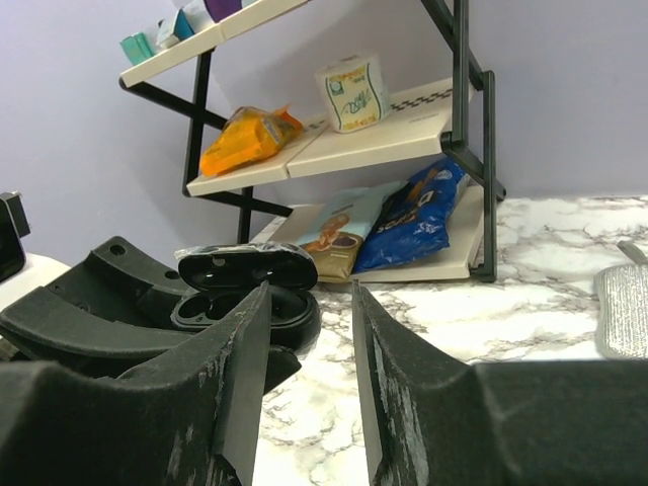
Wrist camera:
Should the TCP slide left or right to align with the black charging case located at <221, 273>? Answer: Confirmed: left.
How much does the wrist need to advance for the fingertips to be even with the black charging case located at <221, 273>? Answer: About 2.4 centimeters along the axis.
